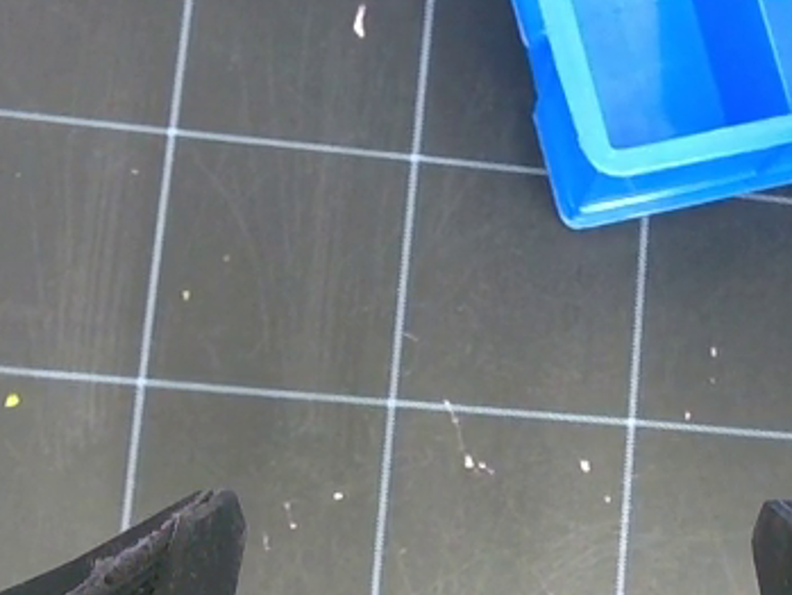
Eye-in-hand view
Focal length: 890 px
<question>From the middle of the image, which direction, left or right, should a sideways sweep go so that it reaches the border having never met the bright blue rectangular plastic tray at [745, 26]?</question>
<answer>left</answer>
<question>After mirroring the image top-to-bottom, is the bright blue rectangular plastic tray at [745, 26] on the right or left side?</question>
<answer>right</answer>
